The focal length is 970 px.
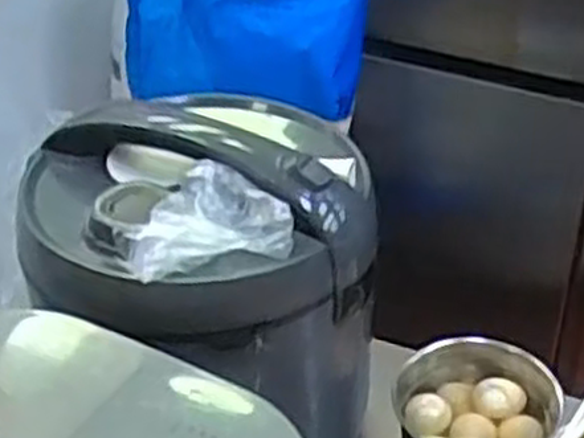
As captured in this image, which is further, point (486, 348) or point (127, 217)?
point (486, 348)

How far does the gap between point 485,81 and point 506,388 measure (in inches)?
20.43

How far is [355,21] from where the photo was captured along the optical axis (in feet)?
3.303

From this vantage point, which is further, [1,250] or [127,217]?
[1,250]

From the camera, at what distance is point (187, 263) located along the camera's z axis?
661 millimetres

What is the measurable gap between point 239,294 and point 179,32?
1.294 ft

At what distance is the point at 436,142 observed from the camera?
1.502 metres

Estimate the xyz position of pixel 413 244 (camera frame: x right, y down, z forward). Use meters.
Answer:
(0.231, 0.047, 1.837)

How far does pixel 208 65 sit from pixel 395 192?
67.4 centimetres

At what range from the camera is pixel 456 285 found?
1987 mm

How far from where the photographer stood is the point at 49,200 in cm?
78.7

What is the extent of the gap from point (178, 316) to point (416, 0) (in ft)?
3.312

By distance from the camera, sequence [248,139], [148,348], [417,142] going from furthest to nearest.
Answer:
[417,142] > [248,139] > [148,348]

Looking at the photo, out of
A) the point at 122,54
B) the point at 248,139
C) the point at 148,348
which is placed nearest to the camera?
the point at 148,348

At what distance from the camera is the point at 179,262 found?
65.8cm

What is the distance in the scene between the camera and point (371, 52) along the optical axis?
1.271 meters

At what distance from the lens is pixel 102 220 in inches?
26.91

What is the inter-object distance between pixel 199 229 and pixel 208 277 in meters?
0.034

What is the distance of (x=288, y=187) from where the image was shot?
69.2cm

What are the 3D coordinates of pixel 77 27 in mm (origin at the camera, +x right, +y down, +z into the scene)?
(-224, -202, 1077)

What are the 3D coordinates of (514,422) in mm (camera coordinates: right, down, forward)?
(196, 180, 837)

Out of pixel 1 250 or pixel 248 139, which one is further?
pixel 1 250

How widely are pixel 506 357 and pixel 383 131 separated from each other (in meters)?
0.629
